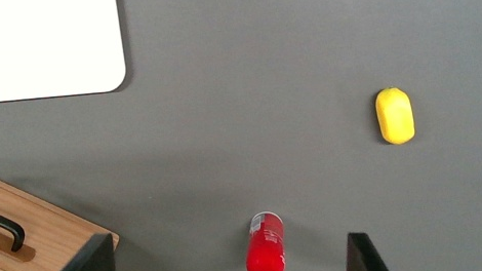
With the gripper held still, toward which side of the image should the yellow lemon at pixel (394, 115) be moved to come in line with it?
Left.
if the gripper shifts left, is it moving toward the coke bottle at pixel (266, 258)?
No.
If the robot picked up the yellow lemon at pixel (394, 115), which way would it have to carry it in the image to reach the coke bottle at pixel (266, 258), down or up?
Down.
